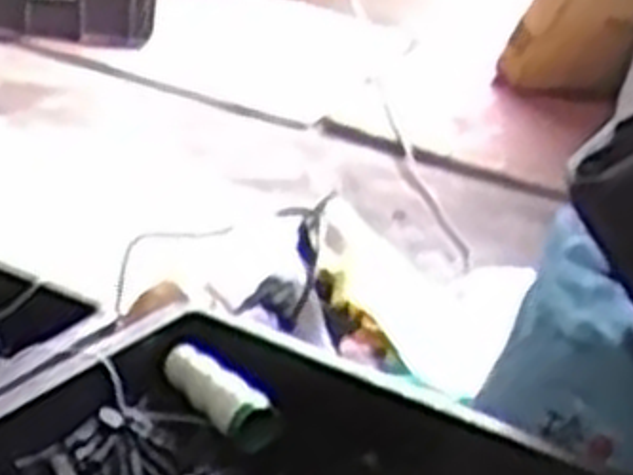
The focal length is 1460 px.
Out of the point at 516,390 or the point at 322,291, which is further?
the point at 322,291

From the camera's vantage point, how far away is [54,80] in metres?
2.683

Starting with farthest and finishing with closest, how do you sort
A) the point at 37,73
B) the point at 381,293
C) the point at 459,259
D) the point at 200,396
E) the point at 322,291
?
the point at 37,73, the point at 459,259, the point at 381,293, the point at 322,291, the point at 200,396

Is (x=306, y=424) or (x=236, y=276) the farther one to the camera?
(x=236, y=276)

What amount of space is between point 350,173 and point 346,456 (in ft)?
4.903

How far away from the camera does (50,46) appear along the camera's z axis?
9.481ft

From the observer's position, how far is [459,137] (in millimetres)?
2771

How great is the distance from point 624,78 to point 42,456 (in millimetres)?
1866

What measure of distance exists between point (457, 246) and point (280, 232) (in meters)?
0.790

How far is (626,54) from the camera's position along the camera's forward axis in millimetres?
2674

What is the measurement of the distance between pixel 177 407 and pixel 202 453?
0.172 feet

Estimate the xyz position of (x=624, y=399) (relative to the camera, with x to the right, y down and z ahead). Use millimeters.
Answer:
(227, 121, 1132)

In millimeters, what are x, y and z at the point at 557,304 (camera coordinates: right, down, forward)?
(185, 52, 1170)

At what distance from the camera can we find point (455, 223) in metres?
2.273

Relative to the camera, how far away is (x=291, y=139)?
2584mm

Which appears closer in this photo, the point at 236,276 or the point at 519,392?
the point at 519,392

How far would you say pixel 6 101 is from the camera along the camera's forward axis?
2.576 m

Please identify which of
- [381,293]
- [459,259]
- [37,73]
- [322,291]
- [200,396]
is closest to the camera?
[200,396]

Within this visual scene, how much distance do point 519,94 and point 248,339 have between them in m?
1.787

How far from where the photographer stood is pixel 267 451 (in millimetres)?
1108

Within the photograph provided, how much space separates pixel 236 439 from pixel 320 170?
1428mm

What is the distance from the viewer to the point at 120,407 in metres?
1.091

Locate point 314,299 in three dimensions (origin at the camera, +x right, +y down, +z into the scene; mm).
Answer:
(-2, 58, 1384)
